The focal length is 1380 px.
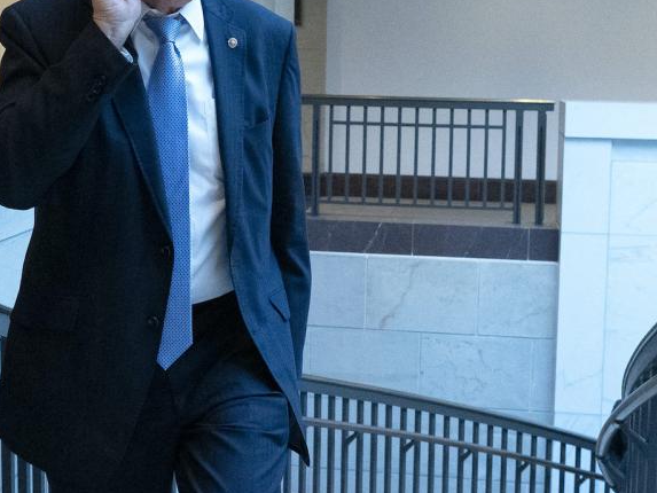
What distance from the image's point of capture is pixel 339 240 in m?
10.5

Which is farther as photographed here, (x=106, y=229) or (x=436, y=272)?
(x=436, y=272)

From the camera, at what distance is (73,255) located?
2058mm

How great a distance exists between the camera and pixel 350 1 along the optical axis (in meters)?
14.3

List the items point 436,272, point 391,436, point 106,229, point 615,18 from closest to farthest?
point 106,229
point 391,436
point 436,272
point 615,18

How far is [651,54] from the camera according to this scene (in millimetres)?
14130

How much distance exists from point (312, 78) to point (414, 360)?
5.15 m

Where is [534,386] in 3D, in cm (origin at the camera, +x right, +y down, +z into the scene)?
(143, 99, 1007)

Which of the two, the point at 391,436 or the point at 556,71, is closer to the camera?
the point at 391,436

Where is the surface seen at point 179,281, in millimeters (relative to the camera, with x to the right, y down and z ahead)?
(-223, 52, 2068)

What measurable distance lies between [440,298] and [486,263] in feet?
1.38

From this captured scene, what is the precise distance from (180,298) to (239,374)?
161 mm

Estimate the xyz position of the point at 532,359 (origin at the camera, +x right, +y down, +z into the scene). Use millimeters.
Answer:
(1418, 797, 10095)

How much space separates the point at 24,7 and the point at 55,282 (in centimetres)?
43

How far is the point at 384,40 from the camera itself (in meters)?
14.3

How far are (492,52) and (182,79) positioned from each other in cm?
1237

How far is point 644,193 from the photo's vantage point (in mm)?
9517

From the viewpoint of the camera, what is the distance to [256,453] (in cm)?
211

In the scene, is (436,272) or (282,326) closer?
(282,326)

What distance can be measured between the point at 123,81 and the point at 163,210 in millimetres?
199

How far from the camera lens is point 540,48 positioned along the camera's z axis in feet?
46.6

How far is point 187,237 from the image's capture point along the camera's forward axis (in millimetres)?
2083

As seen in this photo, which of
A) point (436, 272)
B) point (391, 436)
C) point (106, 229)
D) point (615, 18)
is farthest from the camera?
point (615, 18)
